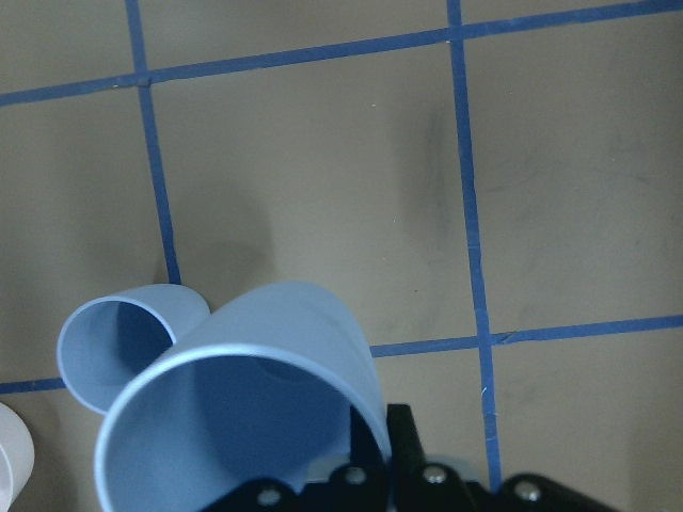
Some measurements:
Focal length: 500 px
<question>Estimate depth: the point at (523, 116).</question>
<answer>14.8 inches.</answer>
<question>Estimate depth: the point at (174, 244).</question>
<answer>15.9 inches.</answer>
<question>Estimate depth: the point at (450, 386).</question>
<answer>16.0 inches.</answer>
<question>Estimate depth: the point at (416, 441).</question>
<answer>5.2 inches.</answer>
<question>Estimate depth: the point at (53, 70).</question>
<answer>15.3 inches.</answer>
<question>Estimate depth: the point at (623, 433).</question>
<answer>15.9 inches.</answer>
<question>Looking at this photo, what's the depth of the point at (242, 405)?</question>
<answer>8.5 inches.</answer>
